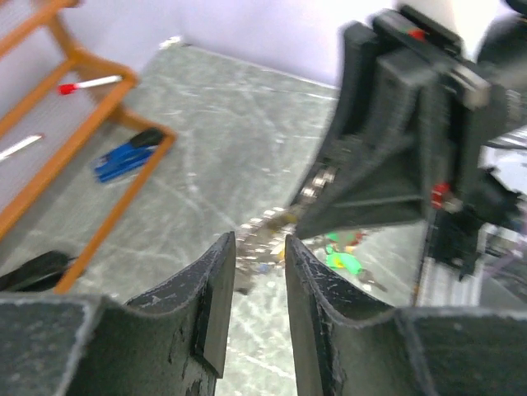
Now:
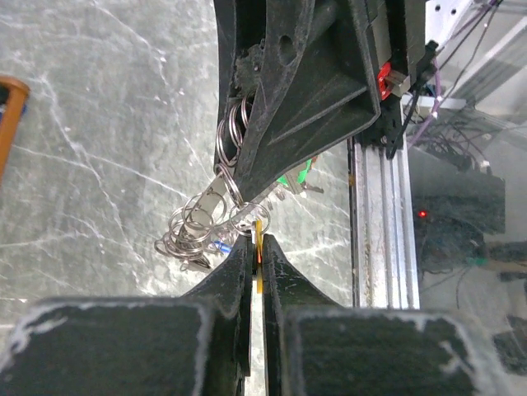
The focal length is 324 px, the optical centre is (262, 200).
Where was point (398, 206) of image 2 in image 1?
hidden
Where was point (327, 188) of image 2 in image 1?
[391, 289]
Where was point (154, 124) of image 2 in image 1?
[258, 189]
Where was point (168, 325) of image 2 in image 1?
on the gripper
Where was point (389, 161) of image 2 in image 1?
[460, 283]
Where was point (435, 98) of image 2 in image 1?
[520, 237]
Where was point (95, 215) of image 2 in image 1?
[188, 247]
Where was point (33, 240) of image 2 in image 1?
[138, 250]
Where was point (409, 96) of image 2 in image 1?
[494, 228]
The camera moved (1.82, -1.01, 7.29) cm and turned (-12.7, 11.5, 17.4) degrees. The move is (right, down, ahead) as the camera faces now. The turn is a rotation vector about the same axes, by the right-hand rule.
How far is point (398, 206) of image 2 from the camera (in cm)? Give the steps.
In image 1: hidden, so can't triangulate
Depth ≈ 50.6 cm
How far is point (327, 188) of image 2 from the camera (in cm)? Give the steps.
In image 1: (391, 289)
Lens distortion: small
With the camera's turn undone = (391, 289) rotated by (12.7, -11.5, -17.4) degrees = (327, 183)
Parallax in y = 183 - 188 = -5 px, too small to triangulate
Depth ≈ 50.8 cm
